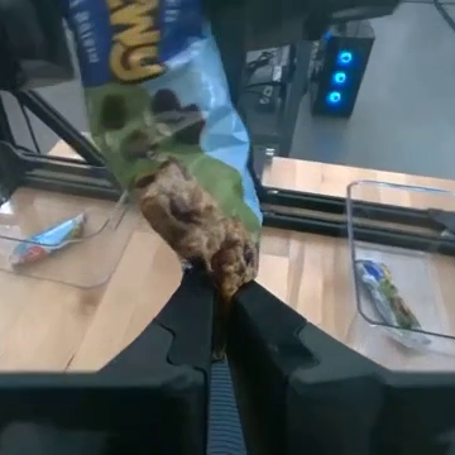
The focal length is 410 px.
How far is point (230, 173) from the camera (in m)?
0.10
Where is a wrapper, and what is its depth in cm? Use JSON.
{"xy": [168, 128], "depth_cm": 10.0}
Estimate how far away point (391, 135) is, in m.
2.38
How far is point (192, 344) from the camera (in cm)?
6.5
